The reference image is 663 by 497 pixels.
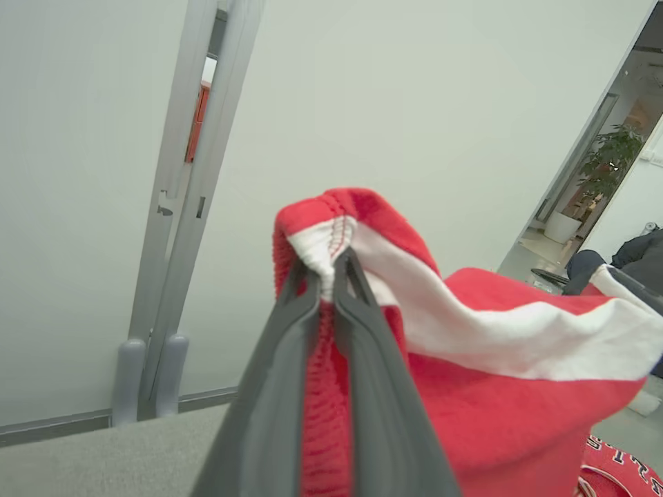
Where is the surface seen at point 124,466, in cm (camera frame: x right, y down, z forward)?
(-17.2, 18.3, 27.1)

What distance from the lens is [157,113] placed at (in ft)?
1.297

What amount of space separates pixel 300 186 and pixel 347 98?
0.519 ft

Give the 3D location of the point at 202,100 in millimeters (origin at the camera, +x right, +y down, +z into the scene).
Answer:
(-166, -192, 417)

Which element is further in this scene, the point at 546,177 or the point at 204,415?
the point at 546,177

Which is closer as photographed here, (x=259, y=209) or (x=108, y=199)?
(x=108, y=199)

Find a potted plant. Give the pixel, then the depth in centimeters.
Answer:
(615, 156), 366.2 centimeters

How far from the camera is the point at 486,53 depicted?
62.3cm

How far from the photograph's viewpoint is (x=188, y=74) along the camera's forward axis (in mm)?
392

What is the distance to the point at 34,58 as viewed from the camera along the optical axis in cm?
30.9

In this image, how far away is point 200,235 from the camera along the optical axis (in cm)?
51.3

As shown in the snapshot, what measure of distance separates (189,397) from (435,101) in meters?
0.759

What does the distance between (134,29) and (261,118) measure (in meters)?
0.181

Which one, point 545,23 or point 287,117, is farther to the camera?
point 545,23

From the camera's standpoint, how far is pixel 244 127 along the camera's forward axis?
463 mm

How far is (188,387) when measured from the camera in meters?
0.671

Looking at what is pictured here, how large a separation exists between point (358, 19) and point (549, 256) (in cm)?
388.4

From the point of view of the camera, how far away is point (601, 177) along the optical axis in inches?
148.20
